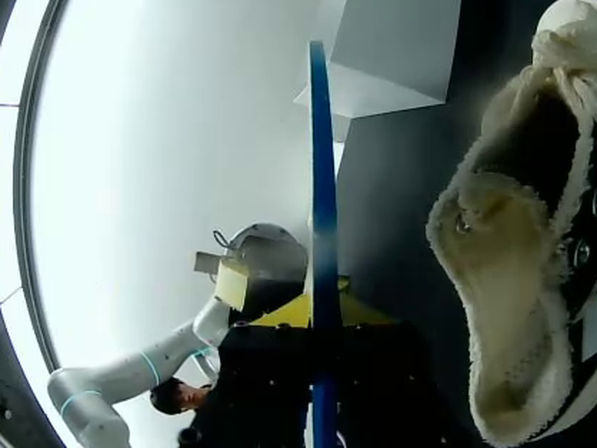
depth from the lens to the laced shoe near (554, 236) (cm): 6
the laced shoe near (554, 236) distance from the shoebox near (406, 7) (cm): 31
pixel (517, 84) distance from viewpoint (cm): 10
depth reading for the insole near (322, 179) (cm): 11
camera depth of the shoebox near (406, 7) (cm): 25
